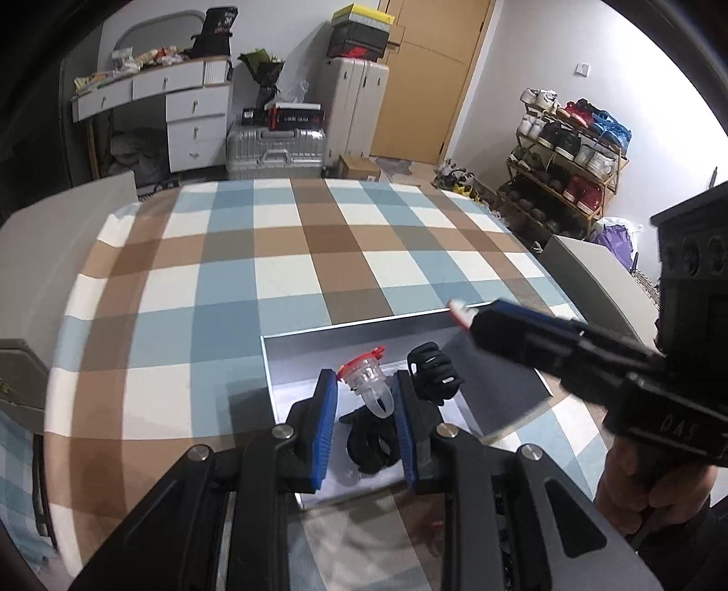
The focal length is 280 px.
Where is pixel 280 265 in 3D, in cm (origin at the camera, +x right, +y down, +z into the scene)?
(-9.1, -4.8, 29.0)

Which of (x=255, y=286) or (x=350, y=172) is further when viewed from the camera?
(x=350, y=172)

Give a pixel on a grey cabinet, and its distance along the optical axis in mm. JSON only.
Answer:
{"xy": [596, 273], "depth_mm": 389}

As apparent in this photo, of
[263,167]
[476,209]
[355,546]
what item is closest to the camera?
[355,546]

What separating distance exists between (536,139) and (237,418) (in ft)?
5.561

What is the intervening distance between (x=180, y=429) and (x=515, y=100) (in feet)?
7.714

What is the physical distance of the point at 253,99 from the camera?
1275 mm

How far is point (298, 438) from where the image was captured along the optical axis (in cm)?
7.5

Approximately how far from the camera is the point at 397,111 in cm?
173.1

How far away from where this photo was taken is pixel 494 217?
528 millimetres

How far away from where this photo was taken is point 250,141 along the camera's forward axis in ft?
3.325

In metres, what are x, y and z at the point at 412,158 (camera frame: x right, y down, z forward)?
(0.402, -1.291, 2.108)

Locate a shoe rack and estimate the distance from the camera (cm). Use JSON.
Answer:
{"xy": [569, 150], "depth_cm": 94.8}

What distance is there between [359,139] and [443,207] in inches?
46.57

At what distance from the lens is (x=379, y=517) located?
5.83 inches

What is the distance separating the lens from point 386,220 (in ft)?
1.324

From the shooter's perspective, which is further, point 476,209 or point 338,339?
point 476,209

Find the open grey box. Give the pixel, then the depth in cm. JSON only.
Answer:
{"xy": [378, 325], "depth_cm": 18.3}

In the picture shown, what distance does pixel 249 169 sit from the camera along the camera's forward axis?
109.7 cm

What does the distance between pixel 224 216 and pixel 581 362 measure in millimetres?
399
